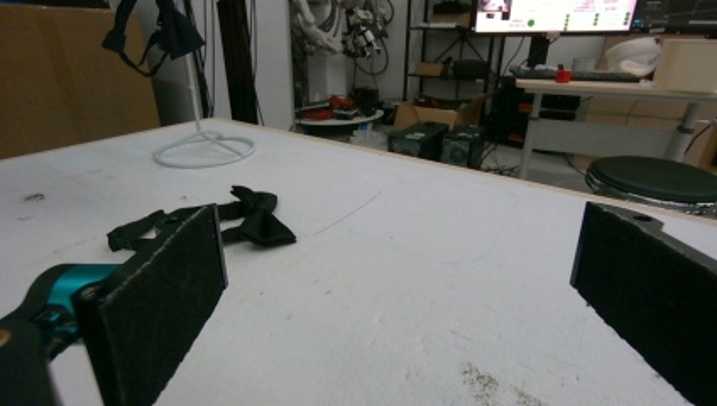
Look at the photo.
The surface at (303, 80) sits 3.1 m from the camera.
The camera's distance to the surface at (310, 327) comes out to 0.2 m.
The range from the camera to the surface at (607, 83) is 1.3 m.
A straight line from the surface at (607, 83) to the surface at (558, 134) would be 0.4 m long.
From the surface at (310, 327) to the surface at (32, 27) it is 1.8 m.
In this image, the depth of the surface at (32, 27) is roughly 1.4 m.
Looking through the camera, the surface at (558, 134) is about 1.7 m away.
